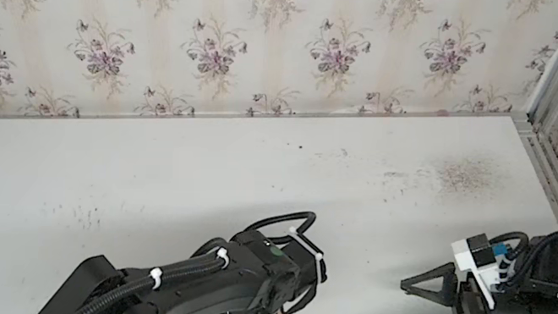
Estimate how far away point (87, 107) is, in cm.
125.2
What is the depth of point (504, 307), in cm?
80.4
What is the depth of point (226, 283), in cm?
61.5
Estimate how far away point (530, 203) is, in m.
1.119
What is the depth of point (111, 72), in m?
1.193
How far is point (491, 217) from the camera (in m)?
1.101
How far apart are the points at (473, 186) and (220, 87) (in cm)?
51.4
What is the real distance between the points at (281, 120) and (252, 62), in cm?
14.0
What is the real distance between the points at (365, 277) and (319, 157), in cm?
26.5
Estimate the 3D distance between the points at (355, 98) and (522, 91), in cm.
34.0
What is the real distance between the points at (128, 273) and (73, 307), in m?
0.054
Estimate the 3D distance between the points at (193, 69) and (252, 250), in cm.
60.0
